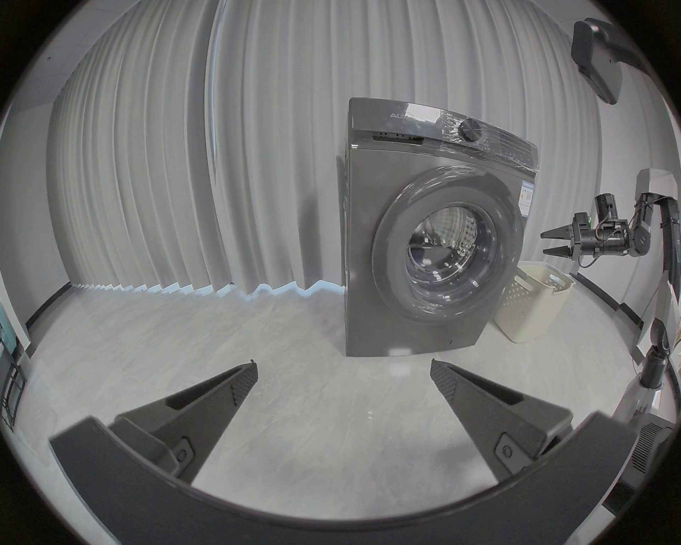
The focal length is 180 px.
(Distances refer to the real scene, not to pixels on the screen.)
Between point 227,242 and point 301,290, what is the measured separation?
1.779 feet

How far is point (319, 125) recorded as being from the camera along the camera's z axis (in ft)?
2.45

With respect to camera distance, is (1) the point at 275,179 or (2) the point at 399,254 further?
(1) the point at 275,179

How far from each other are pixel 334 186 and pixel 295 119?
0.39 metres

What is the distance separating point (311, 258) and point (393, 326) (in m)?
0.63

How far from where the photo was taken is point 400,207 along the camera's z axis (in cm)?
42.9

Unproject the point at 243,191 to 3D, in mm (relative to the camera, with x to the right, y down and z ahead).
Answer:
(-528, -443, 892)

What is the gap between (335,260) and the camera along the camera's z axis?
1083mm

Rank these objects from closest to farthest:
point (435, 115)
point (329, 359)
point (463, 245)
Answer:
point (435, 115) < point (463, 245) < point (329, 359)

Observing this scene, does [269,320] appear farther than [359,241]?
Yes

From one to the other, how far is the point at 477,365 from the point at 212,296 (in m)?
1.54

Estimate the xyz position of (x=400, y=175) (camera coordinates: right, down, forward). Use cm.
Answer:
(14.3, -22.8, 39.3)

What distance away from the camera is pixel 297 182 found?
0.83 m

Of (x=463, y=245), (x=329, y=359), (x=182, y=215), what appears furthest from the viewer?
(x=182, y=215)

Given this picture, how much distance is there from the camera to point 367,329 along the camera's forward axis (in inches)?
24.52

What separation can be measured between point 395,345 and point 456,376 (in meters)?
0.66

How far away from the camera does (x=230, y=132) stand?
0.71 metres

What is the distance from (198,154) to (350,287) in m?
1.08

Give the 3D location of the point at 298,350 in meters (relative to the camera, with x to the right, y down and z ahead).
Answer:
(-0.178, 0.339, 0.749)

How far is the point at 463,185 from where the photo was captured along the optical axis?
15.64 inches

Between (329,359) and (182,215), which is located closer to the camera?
(329,359)

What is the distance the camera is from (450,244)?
1.871 feet

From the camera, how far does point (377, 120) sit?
327 mm
